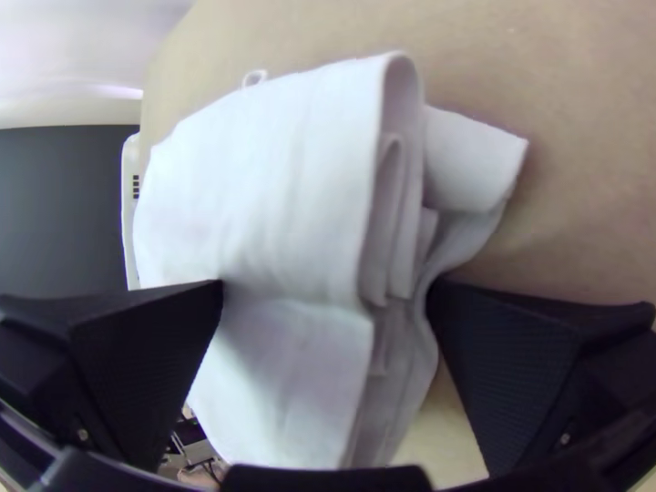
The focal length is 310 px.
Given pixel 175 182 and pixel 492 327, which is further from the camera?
pixel 175 182

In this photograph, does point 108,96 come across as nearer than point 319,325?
No

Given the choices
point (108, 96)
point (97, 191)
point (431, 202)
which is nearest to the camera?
point (431, 202)

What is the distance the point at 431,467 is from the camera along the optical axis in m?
0.123

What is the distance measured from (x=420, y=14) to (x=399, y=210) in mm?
85

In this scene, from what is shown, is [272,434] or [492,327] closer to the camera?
[492,327]

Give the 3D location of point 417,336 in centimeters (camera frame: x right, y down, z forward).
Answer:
(2.8, 2.9, 9.3)

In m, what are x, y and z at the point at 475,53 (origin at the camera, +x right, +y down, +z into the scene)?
(0.050, -0.063, 0.082)

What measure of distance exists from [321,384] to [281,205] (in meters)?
0.050

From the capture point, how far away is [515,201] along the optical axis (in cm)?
8.5

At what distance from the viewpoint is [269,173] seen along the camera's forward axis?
81 mm

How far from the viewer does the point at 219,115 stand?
102 millimetres

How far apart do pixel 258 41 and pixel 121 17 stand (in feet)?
1.546

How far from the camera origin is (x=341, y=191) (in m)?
0.066

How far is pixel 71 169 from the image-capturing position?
41.45 inches

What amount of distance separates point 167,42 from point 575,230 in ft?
1.659

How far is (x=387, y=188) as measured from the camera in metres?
0.066

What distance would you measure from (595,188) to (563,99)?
28mm

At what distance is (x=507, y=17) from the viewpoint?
6.9 centimetres

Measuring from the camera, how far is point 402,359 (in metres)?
0.090

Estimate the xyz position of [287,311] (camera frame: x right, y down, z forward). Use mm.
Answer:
(-11, 18, 86)

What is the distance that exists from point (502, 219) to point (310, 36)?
0.422 ft

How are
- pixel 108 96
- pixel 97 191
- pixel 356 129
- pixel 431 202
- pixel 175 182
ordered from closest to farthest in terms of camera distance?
pixel 356 129, pixel 431 202, pixel 175 182, pixel 108 96, pixel 97 191
